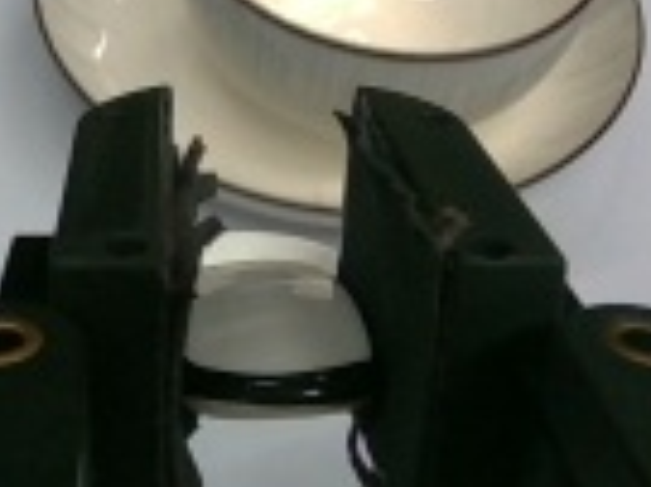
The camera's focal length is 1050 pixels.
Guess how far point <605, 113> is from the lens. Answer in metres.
0.294 meters

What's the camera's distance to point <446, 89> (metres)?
0.252 meters

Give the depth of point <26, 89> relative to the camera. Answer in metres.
0.314 meters

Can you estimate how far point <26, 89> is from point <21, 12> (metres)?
0.035 meters

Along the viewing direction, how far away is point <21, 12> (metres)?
0.333 meters

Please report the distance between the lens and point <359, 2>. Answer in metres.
0.322 meters

